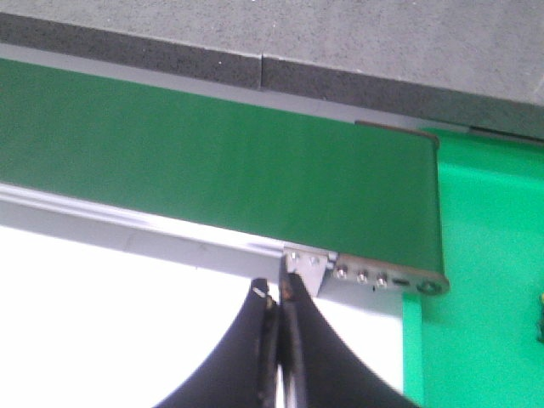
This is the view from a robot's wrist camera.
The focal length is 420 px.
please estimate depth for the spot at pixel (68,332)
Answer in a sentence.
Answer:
From where the picture was taken, the spot at pixel (68,332) is about 32.4 cm away.
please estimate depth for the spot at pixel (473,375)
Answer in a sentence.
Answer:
From where the picture was taken, the spot at pixel (473,375) is about 32.1 cm away.
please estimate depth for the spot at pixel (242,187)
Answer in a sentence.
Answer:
From where the picture was taken, the spot at pixel (242,187) is about 33.7 cm away.
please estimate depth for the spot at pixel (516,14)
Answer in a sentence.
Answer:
From where the picture was taken, the spot at pixel (516,14) is about 50.9 cm away.
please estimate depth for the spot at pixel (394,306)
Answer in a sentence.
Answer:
From where the picture was taken, the spot at pixel (394,306) is about 35.4 cm away.
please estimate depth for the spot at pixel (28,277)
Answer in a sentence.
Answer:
From where the picture was taken, the spot at pixel (28,277) is about 35.1 cm away.
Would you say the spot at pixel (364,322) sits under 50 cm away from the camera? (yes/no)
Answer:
Yes.
